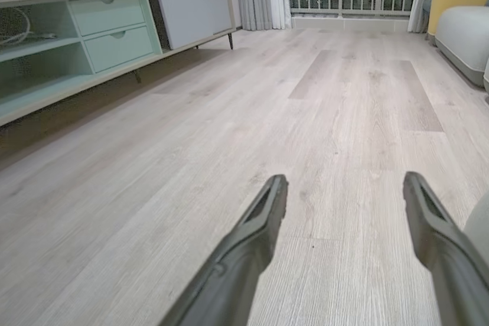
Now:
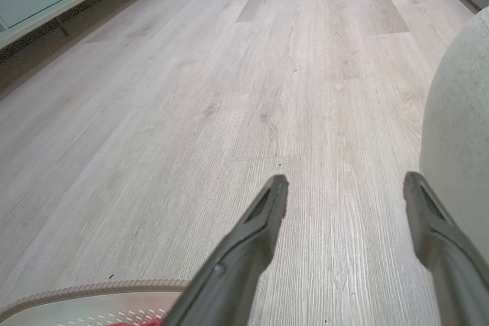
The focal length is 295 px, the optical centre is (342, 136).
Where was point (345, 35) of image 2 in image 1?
[384, 126]
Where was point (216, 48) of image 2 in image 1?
[267, 119]
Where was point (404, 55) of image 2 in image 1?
[438, 155]
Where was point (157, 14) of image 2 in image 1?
[219, 78]
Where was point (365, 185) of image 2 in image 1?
[393, 286]
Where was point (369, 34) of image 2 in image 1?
[406, 128]
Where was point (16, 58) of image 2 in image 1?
[91, 95]
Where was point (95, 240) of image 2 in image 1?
[131, 291]
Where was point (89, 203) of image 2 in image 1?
[132, 251]
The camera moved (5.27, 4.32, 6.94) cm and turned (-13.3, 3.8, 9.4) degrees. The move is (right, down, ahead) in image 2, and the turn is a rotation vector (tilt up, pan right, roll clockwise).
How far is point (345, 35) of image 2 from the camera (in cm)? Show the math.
Same point in image 1: (384, 126)
Lens distortion: small
Corrected for the turn = (384, 126) rotated by (13.3, -3.8, -9.4) degrees = (357, 51)
Parallax in y = 51 − 35 = 16 px
Pixels from centre = 51 − 136 = -85 px
Depth = (focal length × move down − pixels from centre × move ahead) ÷ parallax = (295 × 4.32 − (-85) × 6.94) ÷ 16 = (1274.4 − (-589.9)) ÷ 16 = 1864.3 ÷ 16 = 116.5 cm
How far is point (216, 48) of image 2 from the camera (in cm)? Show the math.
Same point in image 1: (267, 119)
Lens distortion: small
Corrected for the turn = (267, 119) rotated by (13.3, -3.8, -9.4) degrees = (235, 62)
Parallax in x = 235 − 216 = 19 px
Pixels from centre = 235 − 342 = -107 px
Depth = (focal length × move right − pixels from centre × move ahead) ÷ parallax = (295 × 5.27 − (-107) × 6.94) ÷ 19 = (1554.65 − (-742.58)) ÷ 19 = 2297.23 ÷ 19 = 120.9 cm
